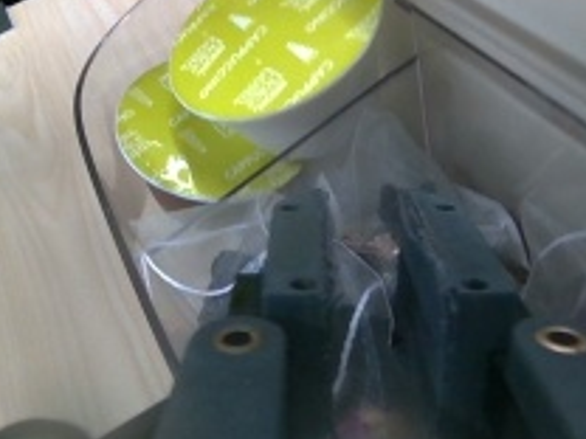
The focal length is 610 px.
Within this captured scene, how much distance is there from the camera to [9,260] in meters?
0.28

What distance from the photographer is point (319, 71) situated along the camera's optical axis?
0.13 metres

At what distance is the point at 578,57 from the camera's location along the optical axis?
9.4cm

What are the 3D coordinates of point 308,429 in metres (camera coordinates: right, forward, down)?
(0.002, 0.076, 0.026)

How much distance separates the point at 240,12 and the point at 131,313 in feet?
0.47

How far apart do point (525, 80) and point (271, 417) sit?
0.266ft

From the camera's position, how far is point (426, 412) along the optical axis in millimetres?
81

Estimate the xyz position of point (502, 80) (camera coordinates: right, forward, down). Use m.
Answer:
(0.041, 0.117, -0.027)

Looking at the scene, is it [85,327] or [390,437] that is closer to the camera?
[390,437]

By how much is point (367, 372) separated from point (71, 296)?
204 millimetres

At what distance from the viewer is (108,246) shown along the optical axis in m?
0.28

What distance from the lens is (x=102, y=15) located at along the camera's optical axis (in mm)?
411

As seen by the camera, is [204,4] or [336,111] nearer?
[336,111]

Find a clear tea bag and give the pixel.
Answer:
(376, 291)

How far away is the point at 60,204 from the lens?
0.30 m

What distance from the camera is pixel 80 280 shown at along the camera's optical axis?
10.48 inches

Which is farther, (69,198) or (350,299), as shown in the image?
(69,198)

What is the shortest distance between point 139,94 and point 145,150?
0.77 inches
